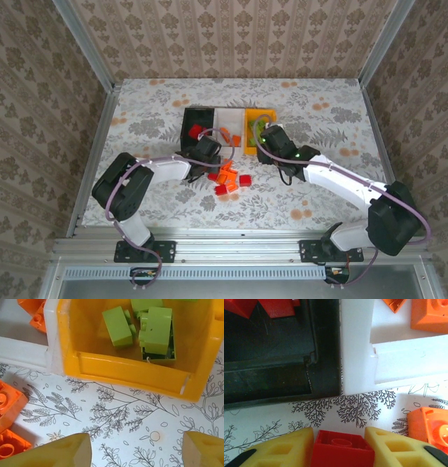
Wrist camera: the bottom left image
The gap from the gripper tips to the orange-yellow bin @ (132,369) is around 9.8 cm.
